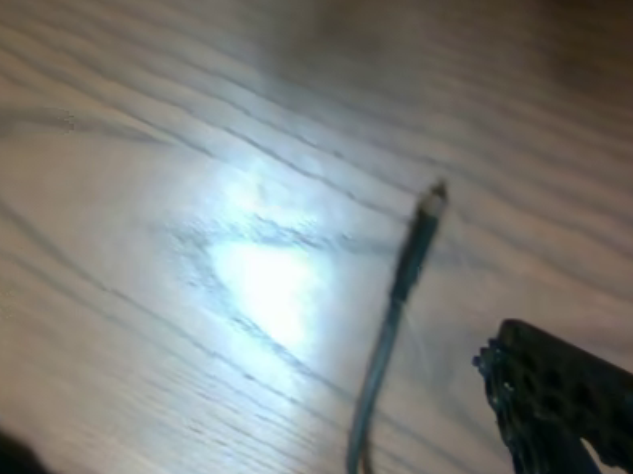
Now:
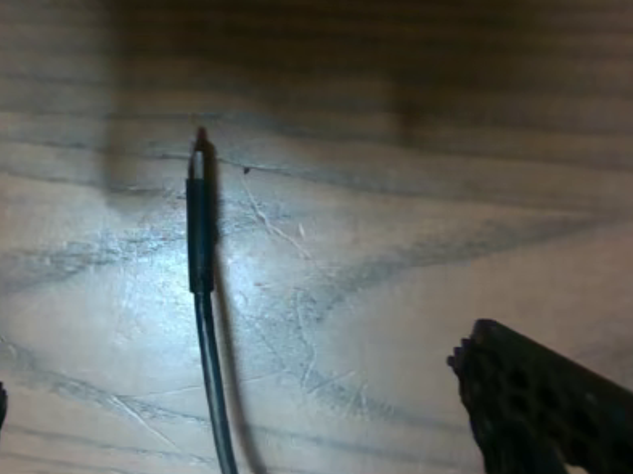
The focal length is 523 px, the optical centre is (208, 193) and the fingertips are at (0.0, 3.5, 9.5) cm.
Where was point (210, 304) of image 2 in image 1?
[399, 313]
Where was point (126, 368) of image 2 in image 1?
[295, 328]
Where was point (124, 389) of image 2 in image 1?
[285, 342]
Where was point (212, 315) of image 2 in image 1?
[398, 323]
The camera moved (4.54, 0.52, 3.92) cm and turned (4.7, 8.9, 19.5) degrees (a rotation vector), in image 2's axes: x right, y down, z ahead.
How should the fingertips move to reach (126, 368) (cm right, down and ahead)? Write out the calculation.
Same point in image 1: (295, 328)
Lens distortion: small
With the camera's turn undone = (295, 328) rotated by (-4.7, -8.9, -19.5) degrees = (263, 347)
Parallax in x = 263 − 126 = 137 px
Pixels from centre = 263 − 208 = 55 px
Depth = (focal length × move right − pixels from centre × move ahead) ÷ parallax = (523 × 4.54 − 55 × 3.92) ÷ 137 = (2374.42 − 215.6) ÷ 137 = 2158.82 ÷ 137 = 15.8 cm
Right of the camera = (x − centre x) × depth ÷ focal length = (126 − 208) × 15.8 ÷ 523 = -2.5 cm
Down from the camera = (y − centre y) × depth ÷ focal length = (368 − 193) × 15.8 ÷ 523 = 5.3 cm
Offset = (right, down, depth) − fingertips = (-2.5, 5.3, 15.8) − (0.0, 3.5, 9.5) = (-2.5, 1.8, 6.3) cm
Is that point where the fingertips would close? no
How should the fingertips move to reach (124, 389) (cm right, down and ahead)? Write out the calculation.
Same point in image 1: (285, 342)
Lens distortion: small
With the camera's turn undone = (285, 342) rotated by (-4.7, -8.9, -19.5) degrees = (258, 364)
Parallax in x = 258 − 124 = 134 px
Pixels from centre = 258 − 208 = 50 px
Depth = (focal length × move right − pixels from centre × move ahead) ÷ parallax = (523 × 4.54 − 50 × 3.92) ÷ 134 = (2374.42 − 196) ÷ 134 = 2178.42 ÷ 134 = 16.3 cm
Right of the camera = (x − centre x) × depth ÷ focal length = (124 − 208) × 16.3 ÷ 523 = -2.6 cm
Down from the camera = (y − centre y) × depth ÷ focal length = (389 − 193) × 16.3 ÷ 523 = 6.1 cm
Offset = (right, down, depth) − fingertips = (-2.6, 6.1, 16.3) − (0.0, 3.5, 9.5) = (-2.6, 2.6, 6.8) cm
Is that point where the fingertips would close? no
